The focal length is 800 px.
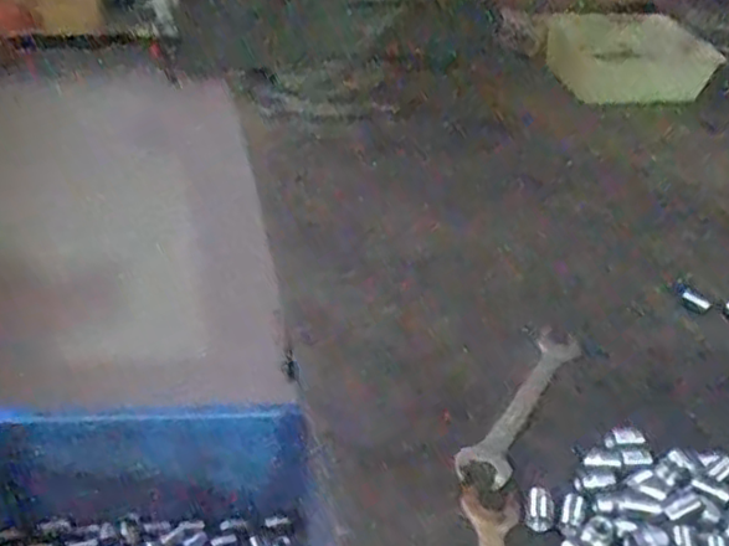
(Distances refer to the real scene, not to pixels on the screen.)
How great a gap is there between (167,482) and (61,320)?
526 millimetres

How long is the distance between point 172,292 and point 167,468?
18.72 inches

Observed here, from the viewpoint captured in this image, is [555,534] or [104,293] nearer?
[555,534]

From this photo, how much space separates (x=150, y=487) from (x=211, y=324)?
1.648 feet

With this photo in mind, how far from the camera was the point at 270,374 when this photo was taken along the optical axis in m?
1.321

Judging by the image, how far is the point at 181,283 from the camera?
1.140 meters

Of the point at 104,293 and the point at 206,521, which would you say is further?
the point at 104,293

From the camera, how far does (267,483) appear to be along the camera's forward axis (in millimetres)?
751

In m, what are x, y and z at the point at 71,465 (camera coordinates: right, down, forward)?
(-0.259, 0.171, 0.698)

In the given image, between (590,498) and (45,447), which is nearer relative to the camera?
(590,498)

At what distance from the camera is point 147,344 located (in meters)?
1.218

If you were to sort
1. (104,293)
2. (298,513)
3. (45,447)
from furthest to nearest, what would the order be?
(104,293) → (298,513) → (45,447)

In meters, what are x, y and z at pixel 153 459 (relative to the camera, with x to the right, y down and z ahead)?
(-0.191, 0.169, 0.716)

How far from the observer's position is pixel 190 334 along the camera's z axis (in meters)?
1.216

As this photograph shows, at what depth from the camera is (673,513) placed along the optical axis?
518mm

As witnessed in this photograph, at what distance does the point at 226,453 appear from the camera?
731 millimetres

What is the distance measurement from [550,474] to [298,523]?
0.983 feet

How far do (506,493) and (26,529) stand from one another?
44.2 centimetres

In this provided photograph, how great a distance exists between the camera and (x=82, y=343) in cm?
120.5

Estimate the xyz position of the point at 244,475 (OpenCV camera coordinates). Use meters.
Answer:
(-0.113, 0.190, 0.743)

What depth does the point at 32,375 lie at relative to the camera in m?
1.262

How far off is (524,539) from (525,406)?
0.115 meters

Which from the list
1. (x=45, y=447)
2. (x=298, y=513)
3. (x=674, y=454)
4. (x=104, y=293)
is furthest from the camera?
(x=104, y=293)
